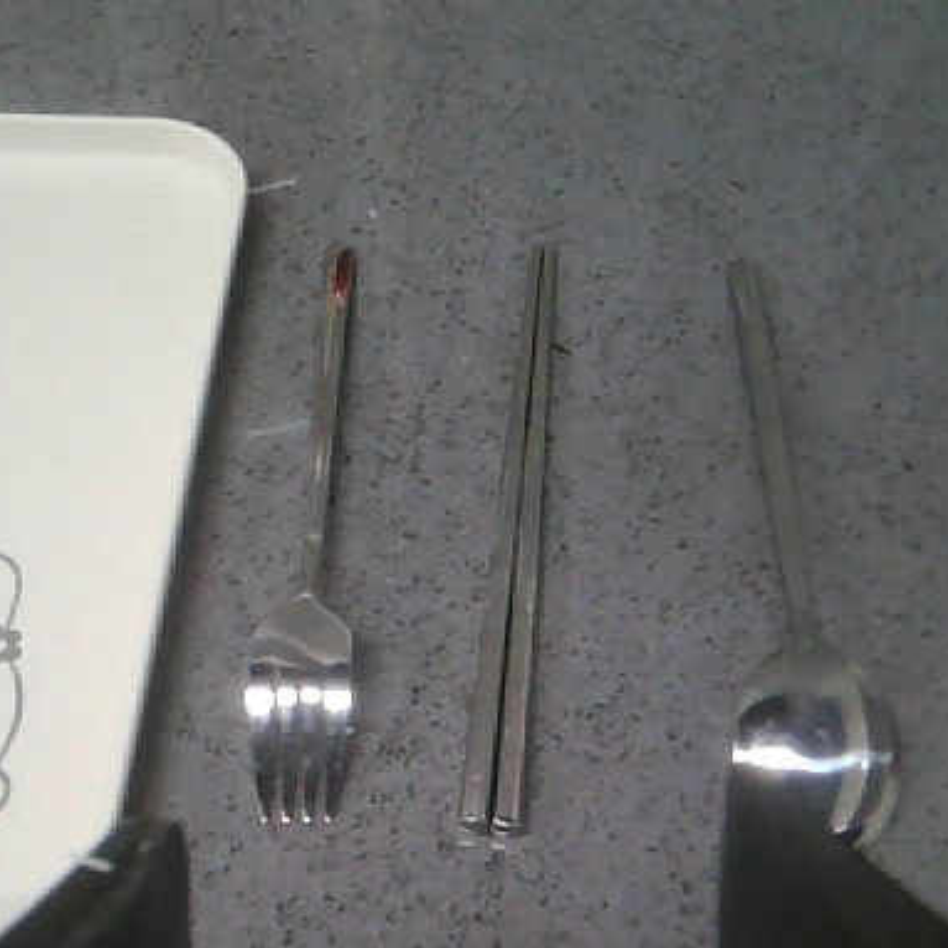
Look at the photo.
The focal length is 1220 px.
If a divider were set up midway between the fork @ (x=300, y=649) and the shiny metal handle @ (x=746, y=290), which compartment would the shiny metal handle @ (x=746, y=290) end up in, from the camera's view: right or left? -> right
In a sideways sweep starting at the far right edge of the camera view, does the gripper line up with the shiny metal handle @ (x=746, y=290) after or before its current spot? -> before
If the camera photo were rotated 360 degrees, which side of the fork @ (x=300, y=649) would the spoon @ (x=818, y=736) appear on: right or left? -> right
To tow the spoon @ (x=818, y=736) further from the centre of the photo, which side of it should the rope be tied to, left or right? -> right
